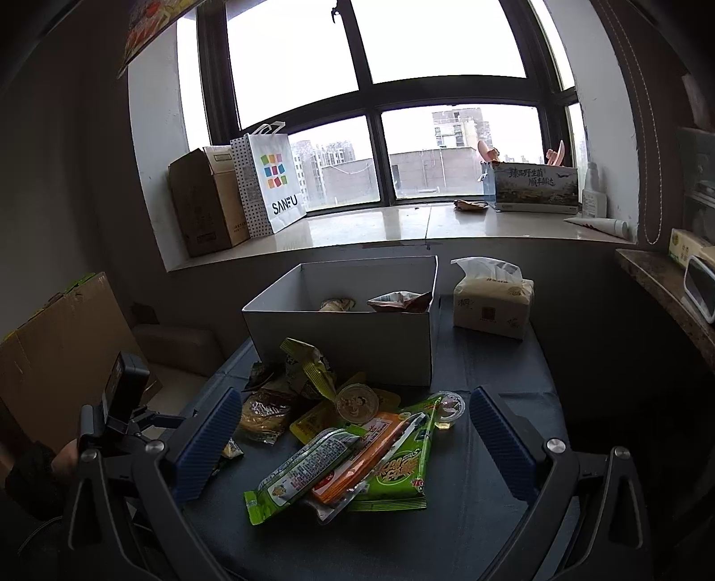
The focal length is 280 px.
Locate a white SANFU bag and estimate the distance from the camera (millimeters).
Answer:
[272, 178], 952 millimeters

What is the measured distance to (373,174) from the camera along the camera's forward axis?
1060 mm

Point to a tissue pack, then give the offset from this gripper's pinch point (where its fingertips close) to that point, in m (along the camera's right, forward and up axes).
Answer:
[491,304], offset (0.227, 0.282, 0.044)

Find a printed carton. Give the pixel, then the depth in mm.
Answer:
(531,188), 655 mm

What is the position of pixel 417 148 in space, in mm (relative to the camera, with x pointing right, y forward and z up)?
(260, 949, 648)

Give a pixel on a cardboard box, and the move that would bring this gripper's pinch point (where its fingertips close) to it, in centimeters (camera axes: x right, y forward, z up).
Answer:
[206,206], offset (-52.8, 71.2, 40.7)

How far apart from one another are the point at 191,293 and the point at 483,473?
99.1cm

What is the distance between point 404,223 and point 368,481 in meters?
0.649

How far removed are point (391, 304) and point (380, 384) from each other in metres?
0.129

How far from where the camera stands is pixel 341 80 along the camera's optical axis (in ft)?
2.832

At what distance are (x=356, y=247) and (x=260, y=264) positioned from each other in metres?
0.280

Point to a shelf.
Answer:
(661, 277)

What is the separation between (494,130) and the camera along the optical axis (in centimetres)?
81.0

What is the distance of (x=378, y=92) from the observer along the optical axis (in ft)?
2.743

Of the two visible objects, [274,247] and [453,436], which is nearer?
[453,436]

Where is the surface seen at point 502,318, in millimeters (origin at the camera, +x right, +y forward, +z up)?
(248, 408, -16)

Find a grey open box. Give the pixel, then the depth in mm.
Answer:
(344, 330), 364 mm

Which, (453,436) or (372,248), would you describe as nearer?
(453,436)

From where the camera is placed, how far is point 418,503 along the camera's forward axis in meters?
0.177

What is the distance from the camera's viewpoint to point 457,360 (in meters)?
0.399

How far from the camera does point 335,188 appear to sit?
44.95 inches

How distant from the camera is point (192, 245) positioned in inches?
36.86

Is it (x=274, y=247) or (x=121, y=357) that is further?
(x=274, y=247)
